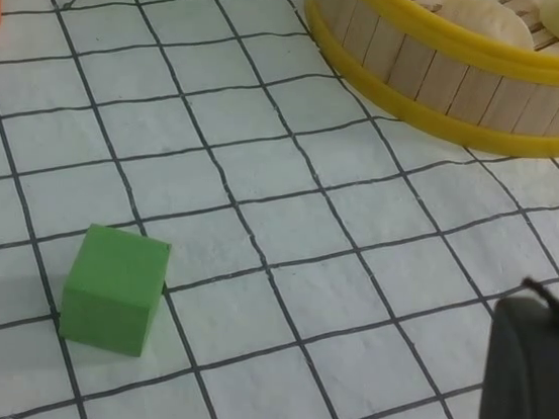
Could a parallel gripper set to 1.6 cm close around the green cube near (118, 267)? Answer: No
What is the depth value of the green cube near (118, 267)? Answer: About 36.1 cm.
